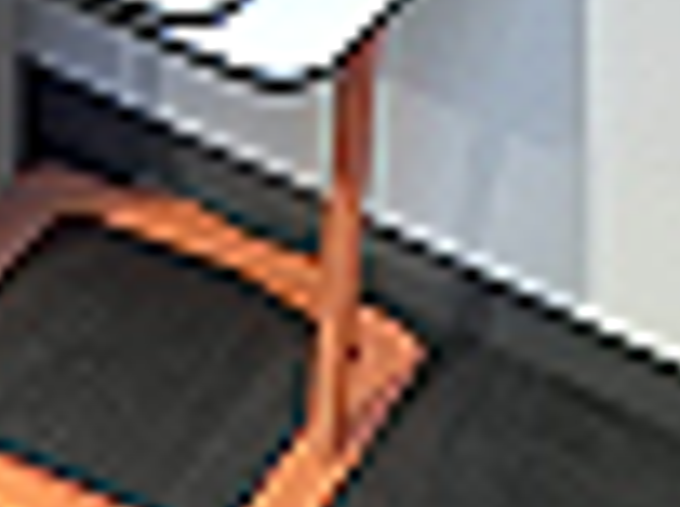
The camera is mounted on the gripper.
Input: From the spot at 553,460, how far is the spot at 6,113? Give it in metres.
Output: 0.718 m.
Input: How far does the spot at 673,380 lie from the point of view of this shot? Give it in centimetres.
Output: 131.7 cm.
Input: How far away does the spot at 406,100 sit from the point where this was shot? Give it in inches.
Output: 49.8 in.
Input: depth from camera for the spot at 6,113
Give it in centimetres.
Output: 140.5 cm.
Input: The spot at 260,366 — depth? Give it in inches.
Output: 53.6 in.
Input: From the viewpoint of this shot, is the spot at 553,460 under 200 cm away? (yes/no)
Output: Yes.
